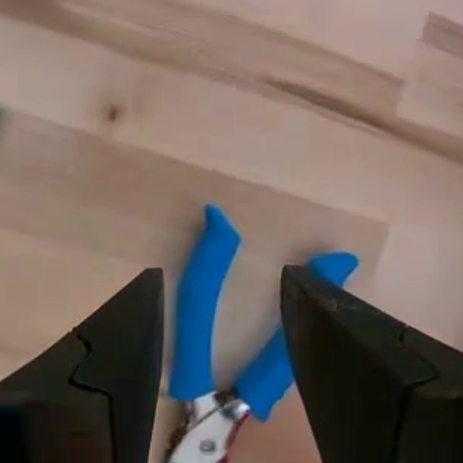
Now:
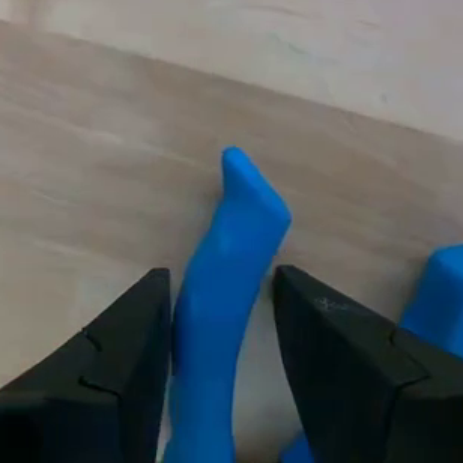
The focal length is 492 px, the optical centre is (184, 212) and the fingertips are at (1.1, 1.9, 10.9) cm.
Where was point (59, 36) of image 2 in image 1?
[123, 144]
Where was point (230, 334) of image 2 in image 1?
[208, 298]
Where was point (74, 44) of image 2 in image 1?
[130, 148]
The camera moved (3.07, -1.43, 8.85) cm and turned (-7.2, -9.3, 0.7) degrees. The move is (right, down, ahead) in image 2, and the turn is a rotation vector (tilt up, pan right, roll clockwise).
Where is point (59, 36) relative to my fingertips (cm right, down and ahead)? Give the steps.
Match in image 1: (123, 144)
Lens distortion: small
Corrected for the turn = (123, 144) rotated by (7.2, 9.3, -0.7) degrees = (202, 80)
Disparity in x = 202 − 59 = 143 px
Pixels from centre = 202 − 184 = 18 px
Depth = (focal length × move right − pixels from centre × move ahead) / disparity = (492 × 3.07 − 18 × 8.85) / 143 = (1510.44 − 159.3) / 143 = 1351.14 / 143 = 9.4 cm
Right of the camera = (x − centre x) × depth / focal length = (59 − 184) × 9.4 / 492 = -2.4 cm
Down from the camera = (y − centre y) × depth / focal length = (36 − 212) × 9.4 / 492 = -3.4 cm
Offset = (right, down, depth) − fingertips = (-2.4, -3.4, 9.4) − (1.1, 1.9, 10.9) = (-3.5, -5.3, -1.5) cm
Is that point where the fingertips would close? no
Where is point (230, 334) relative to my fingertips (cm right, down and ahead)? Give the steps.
Match in image 1: (208, 298)
Lens distortion: small
Corrected for the turn = (208, 298) rotated by (7.2, 9.3, -0.7) degrees = (289, 236)
Disparity in y = 236 − 334 = -98 px
Pixels from centre = 236 − 212 = 24 px
Depth = (focal length × move down − pixels from centre × move ahead) / disparity = (492 × (-1.43) − 24 × 8.85) / (-98) = (-703.56 − 212.4) / (-98) = -915.96 / (-98) = 9.3 cm
Right of the camera = (x − centre x) × depth / focal length = (230 − 184) × 9.3 / 492 = 0.9 cm
Down from the camera = (y − centre y) × depth / focal length = (334 − 212) × 9.3 / 492 = 2.3 cm
Offset = (right, down, depth) − fingertips = (0.9, 2.3, 9.3) − (1.1, 1.9, 10.9) = (-0.2, 0.4, -1.6) cm
Is that point where the fingertips would close? yes
